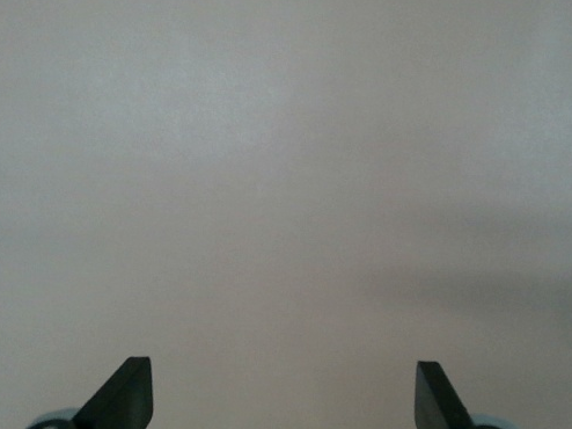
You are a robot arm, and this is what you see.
From the viewpoint of this photo, the spot at pixel (x=16, y=321) is 26.6 inches away.
Measured from the camera, the spot at pixel (x=544, y=205) is 22.5 inches away.
The distance between the lens and the spot at pixel (x=239, y=52) is 23.1 inches.
The distance between the lens and the spot at pixel (x=309, y=169) is 23.6 inches.
The spot at pixel (x=204, y=23) sits 23.1 inches from the camera.
